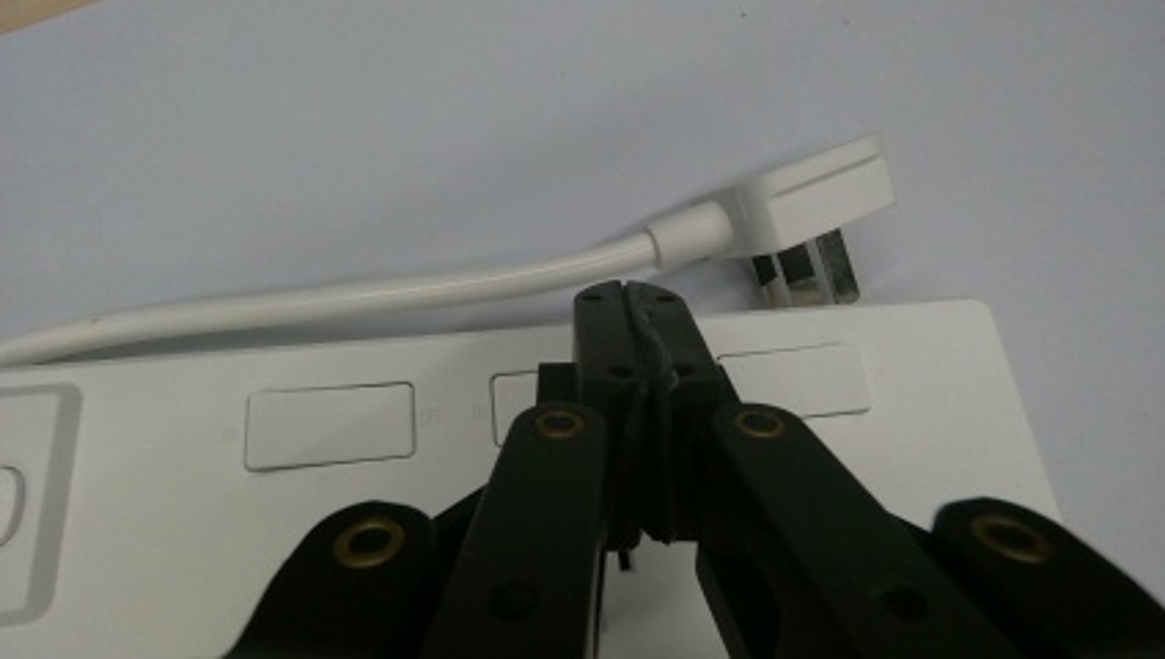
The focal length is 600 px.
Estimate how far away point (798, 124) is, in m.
0.17
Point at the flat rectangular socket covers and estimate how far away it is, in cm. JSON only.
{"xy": [331, 424], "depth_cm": 10.7}
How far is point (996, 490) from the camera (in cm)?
11.3
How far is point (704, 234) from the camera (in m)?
0.13
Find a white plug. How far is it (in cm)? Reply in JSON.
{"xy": [809, 199], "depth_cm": 12.1}
